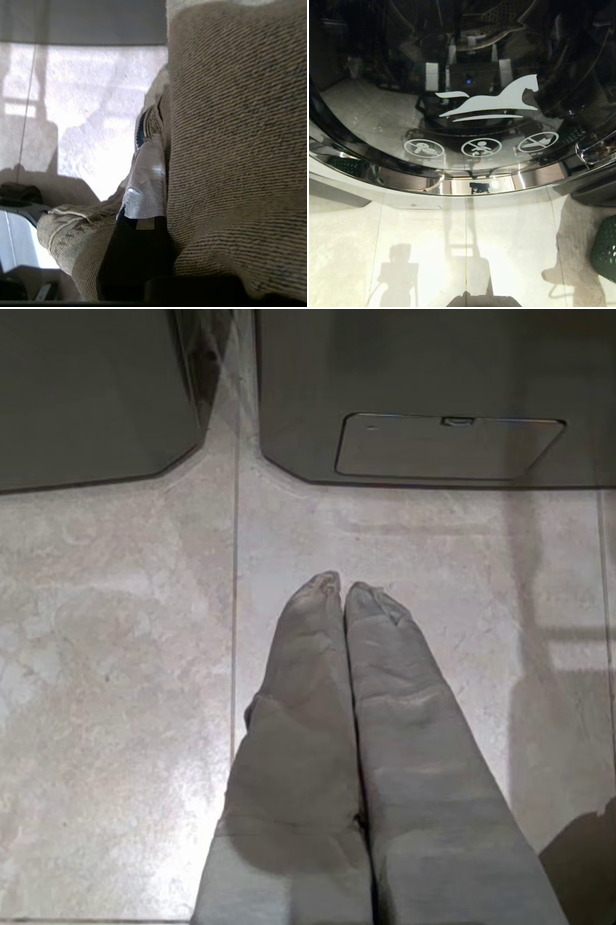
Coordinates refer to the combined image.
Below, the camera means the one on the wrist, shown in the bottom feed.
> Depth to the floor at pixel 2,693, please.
roughly 64.0 centimeters
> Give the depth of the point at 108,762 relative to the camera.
roughly 63.4 centimeters
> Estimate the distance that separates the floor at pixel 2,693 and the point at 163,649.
roughly 14.6 centimeters
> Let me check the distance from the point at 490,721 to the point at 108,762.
roughly 33.4 centimeters
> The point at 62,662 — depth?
roughly 64.9 centimeters
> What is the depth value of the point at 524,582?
roughly 68.4 centimeters
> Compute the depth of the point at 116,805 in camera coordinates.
roughly 62.7 centimeters
